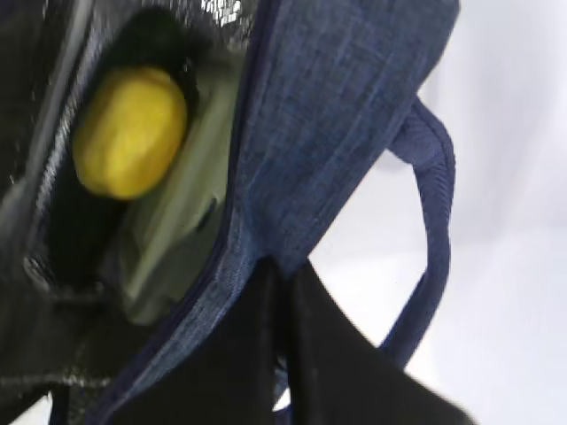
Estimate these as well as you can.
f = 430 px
> What's the depth of the spot at <460, 299> in this frame? I need it in centimeters.
33.4
> Work out how far the spot at <515, 259> is from the camera's viewpoint. I need it in centimeters.
33.2
> Depth estimate for the spot at <490, 255>, please. I need it in centimeters.
33.3
> When you look at this picture and think about how far things are from the camera, which would you say is nearer, the spot at <522, 41> or the spot at <323, 326>?
spot at <323, 326>
